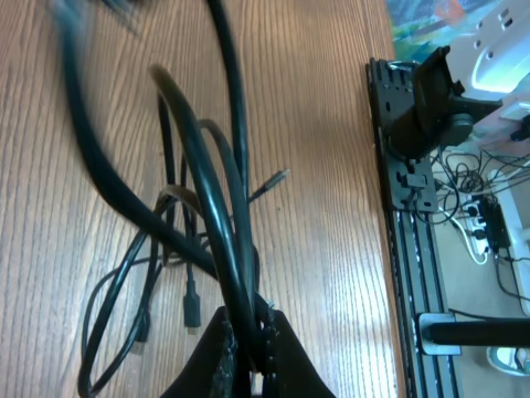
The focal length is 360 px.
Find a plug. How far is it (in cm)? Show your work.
Pixel: (191, 300)
Edges: (192, 280), (192, 326)
Size in the image = 326 − 280 = 46 px
Physical size ≈ 4.8 cm
Distance = focal length × physical size ÷ size in the image = 360 × 4.8 ÷ 46 = 37.6 cm
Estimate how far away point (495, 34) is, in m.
0.313
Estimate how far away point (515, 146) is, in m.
1.551
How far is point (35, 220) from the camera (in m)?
0.379
